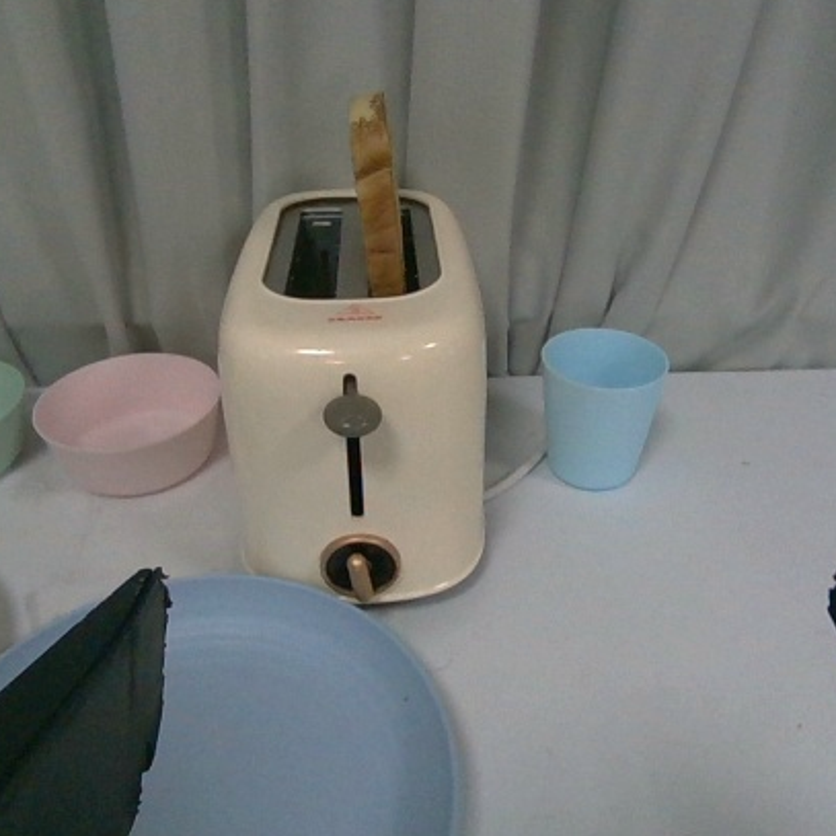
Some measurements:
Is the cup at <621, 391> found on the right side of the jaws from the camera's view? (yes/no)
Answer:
yes
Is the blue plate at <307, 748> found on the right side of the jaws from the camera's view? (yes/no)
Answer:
no
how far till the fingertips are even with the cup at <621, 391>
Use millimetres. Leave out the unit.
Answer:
330
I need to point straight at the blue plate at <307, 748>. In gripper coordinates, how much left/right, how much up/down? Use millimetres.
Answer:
left by 51 and down by 250
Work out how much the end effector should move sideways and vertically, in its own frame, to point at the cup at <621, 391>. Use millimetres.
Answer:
right by 117 and down by 166
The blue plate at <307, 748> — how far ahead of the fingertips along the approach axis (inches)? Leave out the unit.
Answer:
6.2
